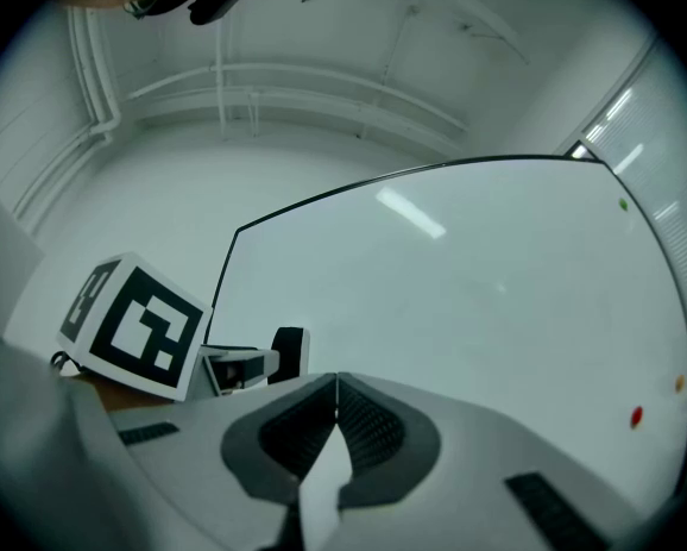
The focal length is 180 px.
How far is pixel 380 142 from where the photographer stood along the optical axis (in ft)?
6.011

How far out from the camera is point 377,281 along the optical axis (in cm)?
28.7

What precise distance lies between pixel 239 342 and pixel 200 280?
2.233 ft

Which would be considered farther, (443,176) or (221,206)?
(221,206)

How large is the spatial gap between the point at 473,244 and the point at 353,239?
21.0 centimetres

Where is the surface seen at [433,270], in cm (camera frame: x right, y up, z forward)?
(13.8, 0.8, 26.0)

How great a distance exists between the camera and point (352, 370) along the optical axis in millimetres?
239

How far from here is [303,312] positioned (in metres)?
0.311

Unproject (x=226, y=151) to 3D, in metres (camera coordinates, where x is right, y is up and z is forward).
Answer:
(-0.939, 1.012, 1.134)

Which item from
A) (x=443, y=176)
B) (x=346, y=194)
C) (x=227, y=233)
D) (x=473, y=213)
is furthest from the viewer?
(x=227, y=233)

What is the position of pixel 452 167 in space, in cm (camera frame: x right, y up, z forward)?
(24.3, 24.2, 33.4)

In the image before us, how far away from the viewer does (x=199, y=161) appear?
40.47 inches

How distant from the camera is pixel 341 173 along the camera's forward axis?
1.387m

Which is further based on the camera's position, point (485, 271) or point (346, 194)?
point (346, 194)

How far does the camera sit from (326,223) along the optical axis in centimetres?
38.8

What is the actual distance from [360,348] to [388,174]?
15.07 inches

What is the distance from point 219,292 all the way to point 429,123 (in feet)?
8.046

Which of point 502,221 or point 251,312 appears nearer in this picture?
point 502,221

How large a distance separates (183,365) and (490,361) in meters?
0.301

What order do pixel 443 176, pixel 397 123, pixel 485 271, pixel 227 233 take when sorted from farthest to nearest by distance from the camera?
pixel 397 123
pixel 227 233
pixel 443 176
pixel 485 271

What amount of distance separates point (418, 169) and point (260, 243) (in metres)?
0.433

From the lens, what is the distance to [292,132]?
1474 millimetres

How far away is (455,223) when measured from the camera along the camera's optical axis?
277 mm
